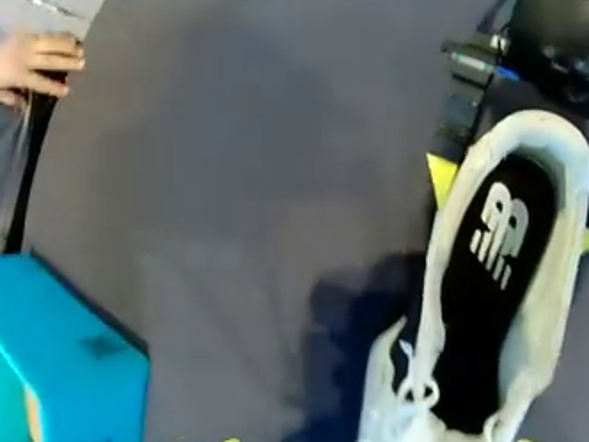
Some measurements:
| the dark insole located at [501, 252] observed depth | 20.0 cm |
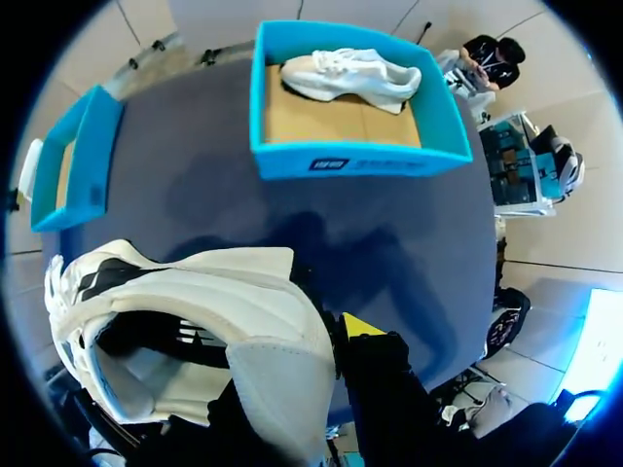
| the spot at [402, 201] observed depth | 41.1 cm |
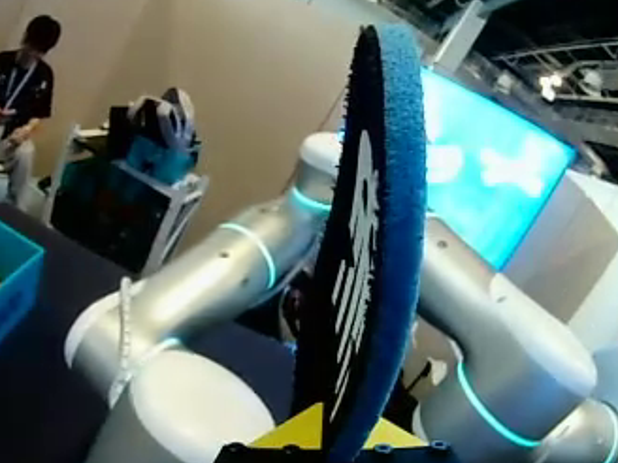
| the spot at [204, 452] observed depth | 17.2 cm |
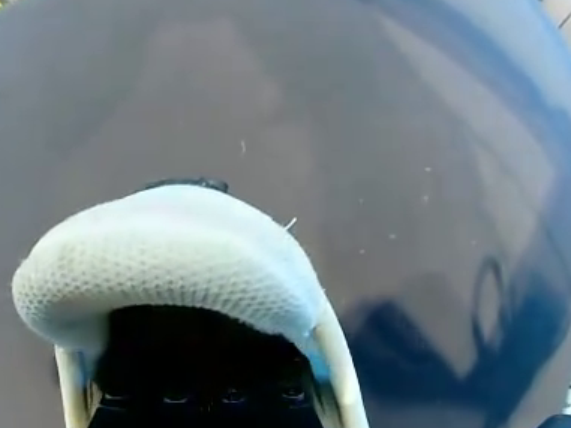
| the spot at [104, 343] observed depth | 6.7 cm |
